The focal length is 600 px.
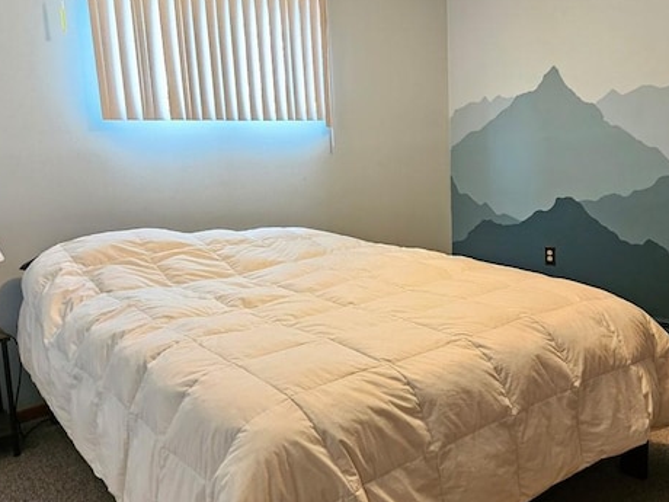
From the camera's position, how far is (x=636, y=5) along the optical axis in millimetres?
3124

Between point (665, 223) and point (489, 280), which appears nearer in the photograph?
point (489, 280)

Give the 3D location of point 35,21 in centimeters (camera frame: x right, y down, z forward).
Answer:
(-131, -101, 274)

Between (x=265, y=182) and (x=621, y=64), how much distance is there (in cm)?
211

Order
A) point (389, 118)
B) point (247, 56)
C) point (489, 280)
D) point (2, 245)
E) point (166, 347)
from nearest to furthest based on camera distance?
point (166, 347)
point (489, 280)
point (2, 245)
point (247, 56)
point (389, 118)

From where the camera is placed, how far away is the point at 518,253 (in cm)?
392

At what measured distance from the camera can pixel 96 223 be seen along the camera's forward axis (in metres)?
2.97

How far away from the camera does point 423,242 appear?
424 cm

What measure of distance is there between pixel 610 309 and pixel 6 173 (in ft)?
8.27

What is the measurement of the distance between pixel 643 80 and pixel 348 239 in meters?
1.84

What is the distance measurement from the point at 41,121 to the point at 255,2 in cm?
126

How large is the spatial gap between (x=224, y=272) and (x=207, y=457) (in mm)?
1361

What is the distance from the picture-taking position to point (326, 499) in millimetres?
1169

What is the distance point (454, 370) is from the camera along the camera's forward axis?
1.45 meters

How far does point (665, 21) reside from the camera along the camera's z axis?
3.01 metres

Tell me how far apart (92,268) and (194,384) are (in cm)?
129

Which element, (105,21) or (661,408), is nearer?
(661,408)

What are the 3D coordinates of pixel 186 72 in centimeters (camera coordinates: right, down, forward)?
(-74, -90, 309)

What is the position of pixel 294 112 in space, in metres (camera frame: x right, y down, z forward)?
(-0.23, -0.80, 3.48)

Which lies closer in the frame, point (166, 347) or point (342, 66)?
point (166, 347)

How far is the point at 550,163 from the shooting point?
3.65 meters

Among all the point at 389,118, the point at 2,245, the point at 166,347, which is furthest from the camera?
the point at 389,118

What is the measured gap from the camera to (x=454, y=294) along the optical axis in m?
1.96
